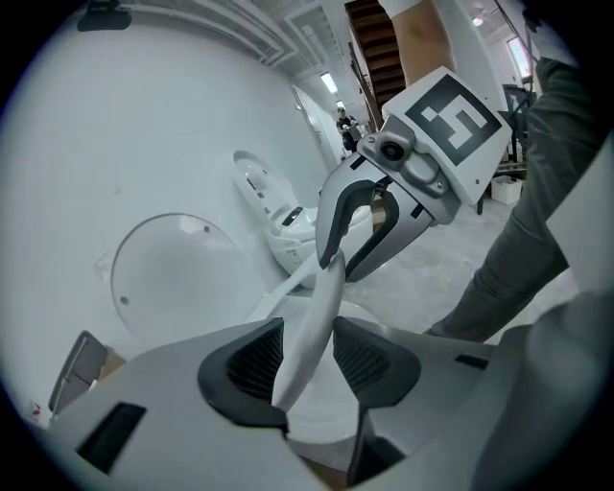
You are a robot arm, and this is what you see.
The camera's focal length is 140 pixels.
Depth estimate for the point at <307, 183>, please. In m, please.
1.646 m
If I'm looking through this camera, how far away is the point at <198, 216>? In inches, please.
22.2 in
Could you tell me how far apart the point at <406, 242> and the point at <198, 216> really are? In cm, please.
75.6 cm
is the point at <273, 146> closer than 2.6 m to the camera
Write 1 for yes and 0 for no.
1
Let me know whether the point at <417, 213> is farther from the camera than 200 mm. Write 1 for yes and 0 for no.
0
